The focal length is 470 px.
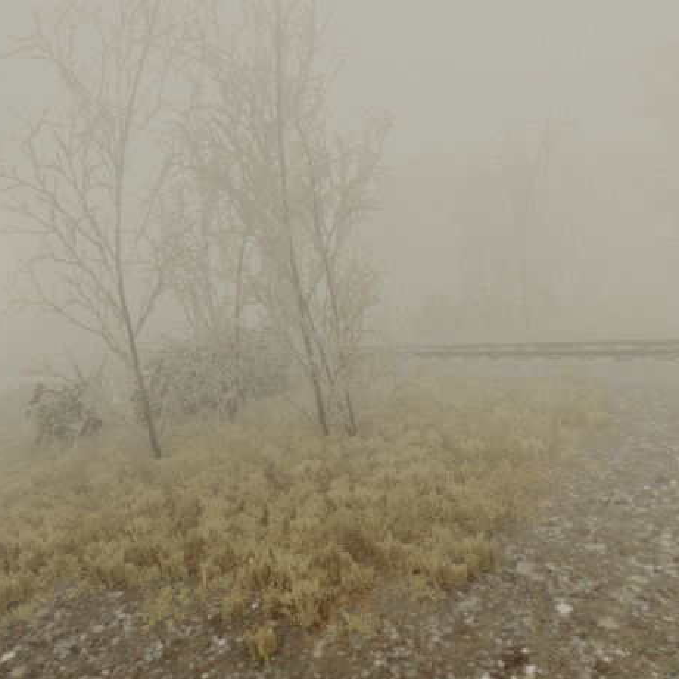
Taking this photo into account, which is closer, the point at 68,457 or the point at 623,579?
the point at 623,579

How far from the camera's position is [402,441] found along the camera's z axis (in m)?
11.0

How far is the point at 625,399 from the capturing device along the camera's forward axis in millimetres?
12567

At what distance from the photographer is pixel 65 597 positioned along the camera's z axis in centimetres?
748

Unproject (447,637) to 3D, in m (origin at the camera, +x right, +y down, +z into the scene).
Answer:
(1.20, 3.35, 5.68)

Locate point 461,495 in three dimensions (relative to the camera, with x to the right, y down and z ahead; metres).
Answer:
(2.00, 2.57, 8.18)

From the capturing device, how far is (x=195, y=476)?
35.0ft

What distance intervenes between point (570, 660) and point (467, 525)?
9.28 feet

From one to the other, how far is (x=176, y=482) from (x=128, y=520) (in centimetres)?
213

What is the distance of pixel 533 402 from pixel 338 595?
8.16 meters

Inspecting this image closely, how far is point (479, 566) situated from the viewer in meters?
6.62

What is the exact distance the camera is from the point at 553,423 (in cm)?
1201

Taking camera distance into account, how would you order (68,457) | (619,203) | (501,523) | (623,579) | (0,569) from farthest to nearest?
(619,203), (68,457), (0,569), (501,523), (623,579)

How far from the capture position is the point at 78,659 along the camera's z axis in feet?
20.0

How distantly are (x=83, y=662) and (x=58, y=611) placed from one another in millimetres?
1486

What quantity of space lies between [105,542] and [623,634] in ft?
26.0

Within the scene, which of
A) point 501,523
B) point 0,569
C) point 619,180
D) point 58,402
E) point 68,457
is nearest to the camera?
point 501,523

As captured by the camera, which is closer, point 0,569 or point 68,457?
point 0,569

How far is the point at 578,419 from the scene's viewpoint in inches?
453

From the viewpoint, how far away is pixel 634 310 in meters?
26.2

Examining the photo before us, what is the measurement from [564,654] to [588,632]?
45 cm

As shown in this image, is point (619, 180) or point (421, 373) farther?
point (619, 180)
